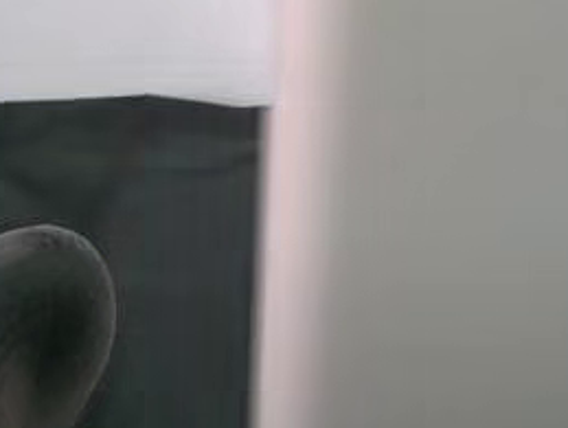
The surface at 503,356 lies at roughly 0.06 m from the camera.
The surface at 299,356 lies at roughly 0.06 m from the camera.
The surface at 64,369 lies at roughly 0.08 m from the camera.
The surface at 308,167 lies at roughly 0.06 m from the camera.
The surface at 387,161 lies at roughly 0.06 m from the camera.
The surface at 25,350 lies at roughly 0.08 m from the camera.
